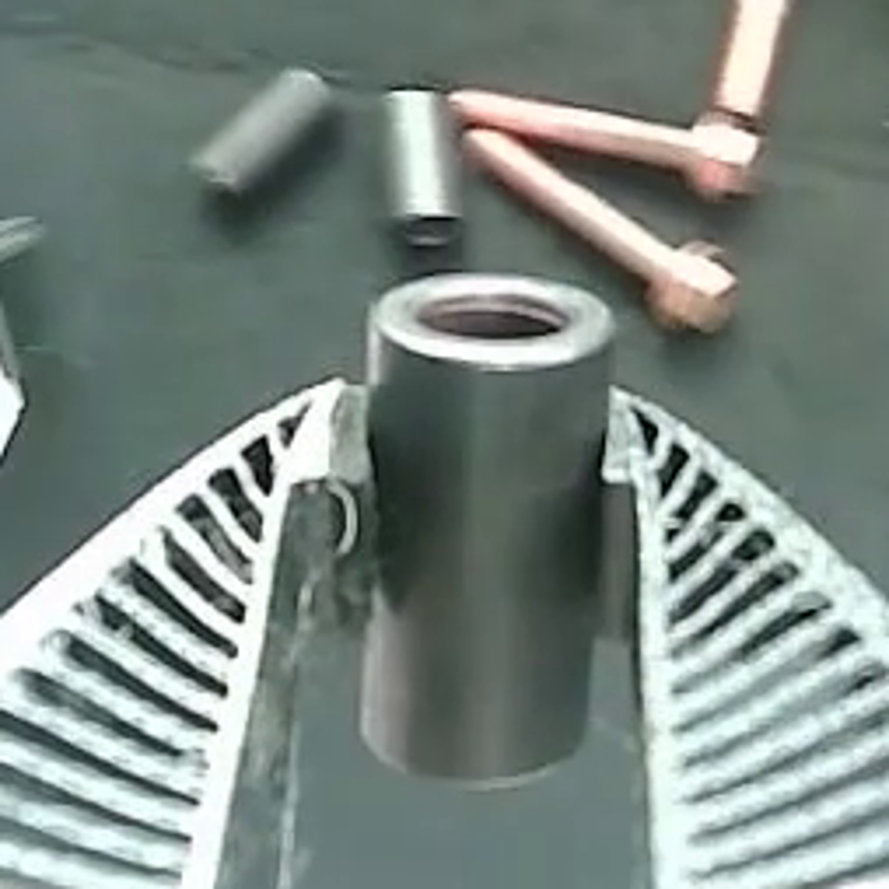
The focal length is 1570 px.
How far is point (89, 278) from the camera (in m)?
0.40
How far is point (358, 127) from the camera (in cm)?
40.0
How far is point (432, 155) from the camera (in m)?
0.38
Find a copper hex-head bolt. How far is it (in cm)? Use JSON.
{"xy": [694, 288], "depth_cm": 34.5}
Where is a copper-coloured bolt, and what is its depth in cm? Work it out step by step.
Location: (715, 162)
Edge pixels: (463, 122), (754, 169)
Span in the image = √((754 − 463)² + (169 − 122)²) = 295 px
Real span ≈ 7.4 cm
Depth = focal length × real span ÷ span in the image = 1570 × 7.4 ÷ 295 = 39.4 cm
